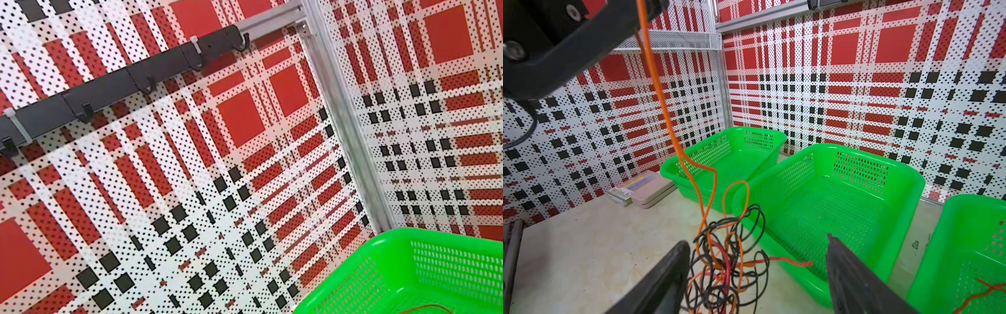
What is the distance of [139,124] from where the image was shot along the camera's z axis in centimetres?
62.9

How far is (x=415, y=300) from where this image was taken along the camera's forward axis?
59.7cm

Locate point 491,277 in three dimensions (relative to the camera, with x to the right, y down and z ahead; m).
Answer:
(0.328, 0.153, 0.492)

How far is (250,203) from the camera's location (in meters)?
0.729

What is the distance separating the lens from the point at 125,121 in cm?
61.7

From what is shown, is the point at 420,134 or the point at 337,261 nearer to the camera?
the point at 420,134

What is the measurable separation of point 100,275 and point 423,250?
0.461 m

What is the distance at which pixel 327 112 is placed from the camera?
32.82 inches

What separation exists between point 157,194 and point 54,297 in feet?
0.564

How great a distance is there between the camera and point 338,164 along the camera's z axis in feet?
2.769

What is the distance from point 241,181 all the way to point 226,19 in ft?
0.789

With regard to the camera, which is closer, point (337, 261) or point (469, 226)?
point (469, 226)

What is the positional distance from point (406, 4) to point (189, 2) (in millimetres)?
330

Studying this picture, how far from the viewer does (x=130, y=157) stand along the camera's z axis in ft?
2.035

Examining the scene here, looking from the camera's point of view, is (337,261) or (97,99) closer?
(97,99)

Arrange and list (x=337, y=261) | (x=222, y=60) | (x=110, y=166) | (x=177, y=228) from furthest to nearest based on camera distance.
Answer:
(x=337, y=261) > (x=222, y=60) > (x=177, y=228) > (x=110, y=166)

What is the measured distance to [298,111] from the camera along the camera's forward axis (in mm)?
794

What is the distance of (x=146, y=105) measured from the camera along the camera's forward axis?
0.635 metres

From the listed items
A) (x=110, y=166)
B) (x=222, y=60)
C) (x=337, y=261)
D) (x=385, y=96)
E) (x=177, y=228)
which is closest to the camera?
(x=110, y=166)

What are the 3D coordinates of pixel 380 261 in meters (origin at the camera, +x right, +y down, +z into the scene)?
(0.212, 0.161, 0.638)

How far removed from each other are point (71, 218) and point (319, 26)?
19.71 inches

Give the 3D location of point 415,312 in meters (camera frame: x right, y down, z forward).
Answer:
(0.251, 0.224, 0.573)

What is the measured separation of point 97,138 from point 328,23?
435 mm
